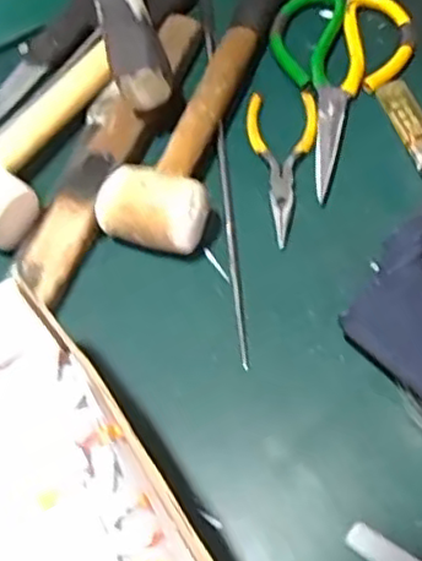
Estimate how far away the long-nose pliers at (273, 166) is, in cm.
47.2
